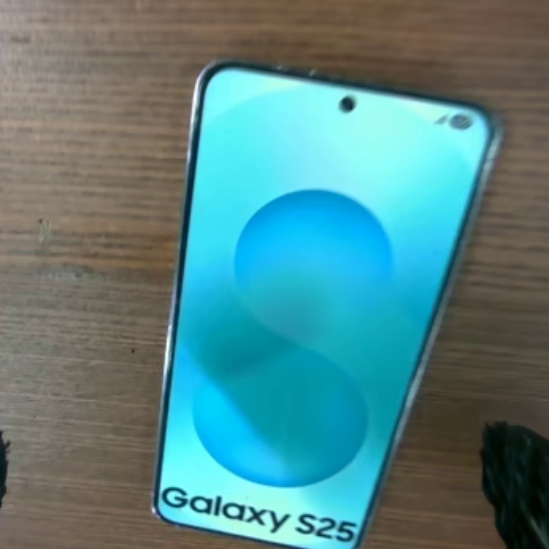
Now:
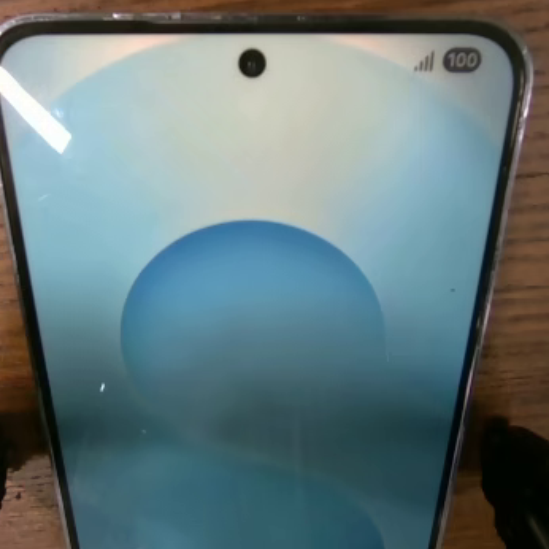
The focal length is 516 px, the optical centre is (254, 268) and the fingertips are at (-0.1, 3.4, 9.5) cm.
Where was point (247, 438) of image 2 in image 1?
[294, 327]
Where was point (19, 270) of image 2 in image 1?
[186, 201]
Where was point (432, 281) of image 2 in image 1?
[425, 243]
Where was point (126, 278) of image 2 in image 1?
[247, 214]
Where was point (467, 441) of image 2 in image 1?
[433, 351]
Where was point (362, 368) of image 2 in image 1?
[375, 291]
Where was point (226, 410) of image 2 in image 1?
[284, 307]
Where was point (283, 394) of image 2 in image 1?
[323, 301]
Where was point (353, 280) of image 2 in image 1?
[379, 235]
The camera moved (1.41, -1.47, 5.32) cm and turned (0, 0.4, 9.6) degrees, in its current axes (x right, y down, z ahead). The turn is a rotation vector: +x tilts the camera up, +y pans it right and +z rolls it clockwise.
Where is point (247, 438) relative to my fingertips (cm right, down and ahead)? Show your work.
Match in image 1: (294, 327)
Lens distortion: small
With the camera's turn undone = (294, 327) rotated by (0, -0.4, -9.6) degrees = (300, 320)
Shift in y = 320 - 438 = -118 px
Pixels from centre = 320 - 268 = 52 px
Depth = (focal length * move down - pixels from centre * move ahead) / shift = (516 * (-1.47) - 52 * 5.32) / (-118) = (-758.52 - 276.64) / (-118) = -1035.16 / (-118) = 8.8 cm
Right of the camera = (x - centre x) * depth / focal length = (247 - 254) * 8.8 / 516 = -0.1 cm
Down from the camera = (y - centre y) * depth / focal length = (438 - 268) * 8.8 / 516 = 2.9 cm
From the fingertips = (right, down, depth) - fingertips = (-0.1, 2.9, 8.8) - (-0.1, 3.4, 9.5) = (0.0, -0.5, -0.7) cm
If I closed now, would that point be between the fingertips? yes
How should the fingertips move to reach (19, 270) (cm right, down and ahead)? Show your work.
Match in image 1: (186, 201)
Lens distortion: small
With the camera's turn undone = (186, 201) rotated by (0, -0.4, -9.6) degrees = (172, 214)
Shift in x = 172 - 19 = 153 px
Pixels from centre = 172 - 254 = -82 px
Depth = (focal length * move right - pixels from centre * move ahead) / shift = (516 * 1.41 - (-82) * 5.32) / 153 = (727.56 - (-436.24)) / 153 = 1163.8 / 153 = 7.6 cm
Right of the camera = (x - centre x) * depth / focal length = (19 - 254) * 7.6 / 516 = -3.5 cm
Down from the camera = (y - centre y) * depth / focal length = (270 - 268) * 7.6 / 516 = 0.0 cm
From the fingertips = (right, down, depth) - fingertips = (-3.5, 0.0, 7.6) - (-0.1, 3.4, 9.5) = (-3.4, -3.4, -1.9) cm
If I closed now, would that point be between the fingertips? no
